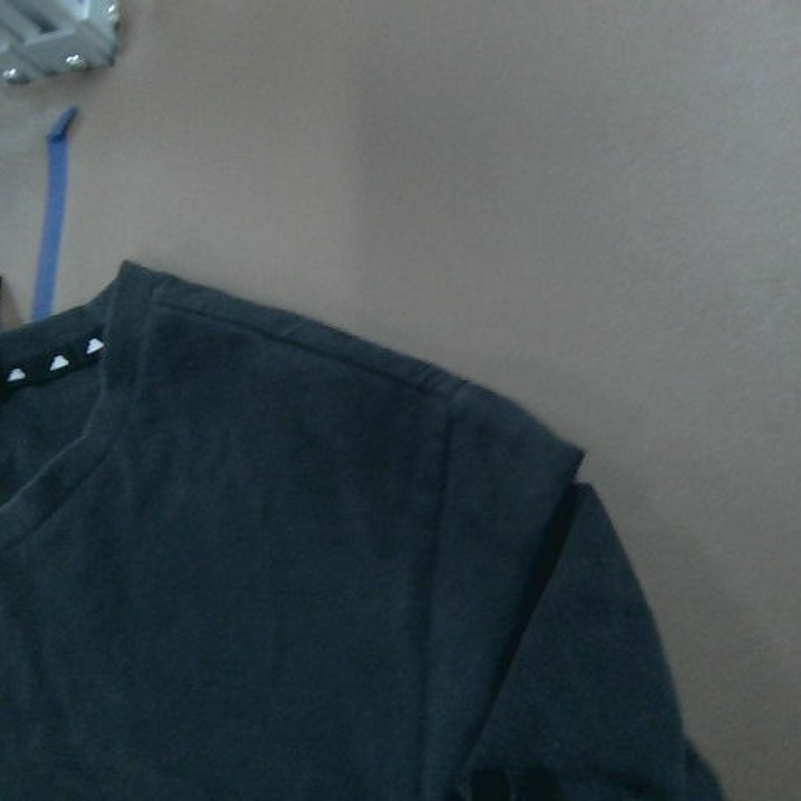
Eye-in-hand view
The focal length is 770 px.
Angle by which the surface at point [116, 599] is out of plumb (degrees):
89
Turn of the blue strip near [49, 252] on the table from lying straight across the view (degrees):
85
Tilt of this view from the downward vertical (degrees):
23
